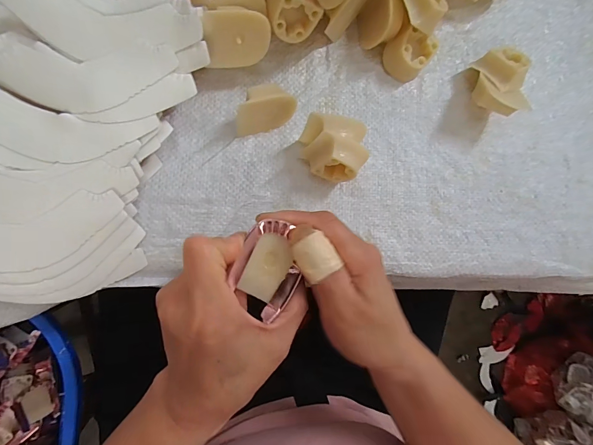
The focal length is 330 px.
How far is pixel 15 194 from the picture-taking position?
19.2 centimetres

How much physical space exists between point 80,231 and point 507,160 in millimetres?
349

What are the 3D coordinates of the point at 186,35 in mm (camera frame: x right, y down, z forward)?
(-72, -120, 208)

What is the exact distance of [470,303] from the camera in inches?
43.85

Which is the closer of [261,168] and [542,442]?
[261,168]

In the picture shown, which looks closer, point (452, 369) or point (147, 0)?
point (147, 0)

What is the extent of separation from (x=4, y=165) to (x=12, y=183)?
0.012 meters

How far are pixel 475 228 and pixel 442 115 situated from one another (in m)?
0.101

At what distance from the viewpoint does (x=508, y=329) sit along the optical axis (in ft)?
3.691

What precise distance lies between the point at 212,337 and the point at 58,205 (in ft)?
0.460

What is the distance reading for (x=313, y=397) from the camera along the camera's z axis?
32.6 centimetres

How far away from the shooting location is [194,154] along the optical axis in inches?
9.86

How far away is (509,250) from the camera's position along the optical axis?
1.000 feet

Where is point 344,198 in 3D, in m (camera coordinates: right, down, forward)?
(0.037, -0.019, 0.275)

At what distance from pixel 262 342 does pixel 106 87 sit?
0.187 metres

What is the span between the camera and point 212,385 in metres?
0.173

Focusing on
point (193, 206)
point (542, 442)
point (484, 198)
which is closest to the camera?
point (193, 206)

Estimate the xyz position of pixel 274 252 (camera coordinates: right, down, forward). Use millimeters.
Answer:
(-14, 18, 196)

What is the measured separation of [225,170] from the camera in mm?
254

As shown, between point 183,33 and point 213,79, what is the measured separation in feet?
0.173

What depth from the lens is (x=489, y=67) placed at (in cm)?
29.3

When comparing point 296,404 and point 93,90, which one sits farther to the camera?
point 296,404

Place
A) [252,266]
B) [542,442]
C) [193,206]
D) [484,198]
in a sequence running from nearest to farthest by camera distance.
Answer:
[252,266] < [193,206] < [484,198] < [542,442]
